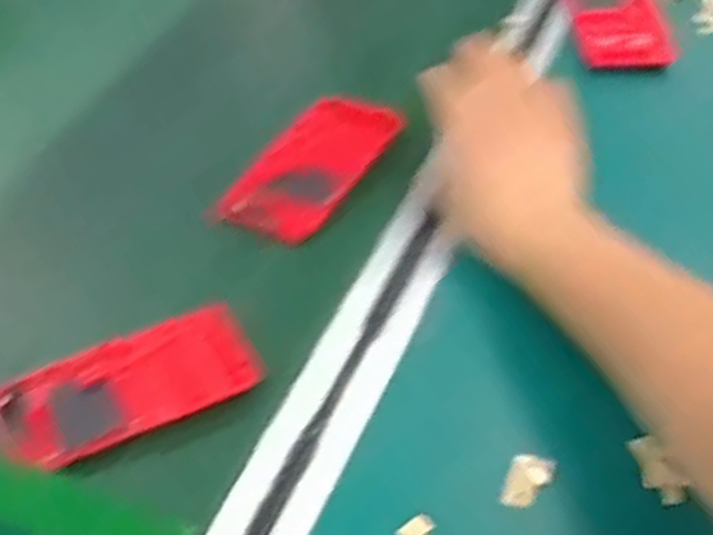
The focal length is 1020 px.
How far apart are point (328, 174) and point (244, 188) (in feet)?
0.174

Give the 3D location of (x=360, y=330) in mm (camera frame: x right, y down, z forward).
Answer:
(2, 32, 523)

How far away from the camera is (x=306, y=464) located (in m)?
0.462

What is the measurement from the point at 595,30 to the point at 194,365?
401mm

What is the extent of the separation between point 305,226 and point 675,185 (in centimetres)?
35.9

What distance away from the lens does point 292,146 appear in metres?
0.610

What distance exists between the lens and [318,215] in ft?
1.919

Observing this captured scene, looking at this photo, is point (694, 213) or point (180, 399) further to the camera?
point (694, 213)

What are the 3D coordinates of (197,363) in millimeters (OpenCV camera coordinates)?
(-78, 47, 501)

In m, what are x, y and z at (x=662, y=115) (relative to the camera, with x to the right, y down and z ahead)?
(0.228, -0.113, 0.758)

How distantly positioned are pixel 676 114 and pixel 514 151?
0.255 meters

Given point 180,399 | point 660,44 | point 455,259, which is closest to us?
point 180,399

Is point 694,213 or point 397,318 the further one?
point 694,213

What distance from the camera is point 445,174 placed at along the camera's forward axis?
0.572 metres

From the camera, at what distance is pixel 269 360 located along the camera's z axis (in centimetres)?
51.7

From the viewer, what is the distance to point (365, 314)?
1.736 feet

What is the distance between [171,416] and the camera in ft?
1.573

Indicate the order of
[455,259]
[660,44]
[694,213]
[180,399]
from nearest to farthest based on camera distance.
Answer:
[180,399] → [455,259] → [660,44] → [694,213]

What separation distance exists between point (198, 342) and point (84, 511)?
18.9 centimetres

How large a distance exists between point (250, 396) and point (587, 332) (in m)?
0.164

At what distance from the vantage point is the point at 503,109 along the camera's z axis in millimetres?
571

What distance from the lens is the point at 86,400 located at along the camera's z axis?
0.486 meters

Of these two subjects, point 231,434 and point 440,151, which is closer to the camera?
point 231,434
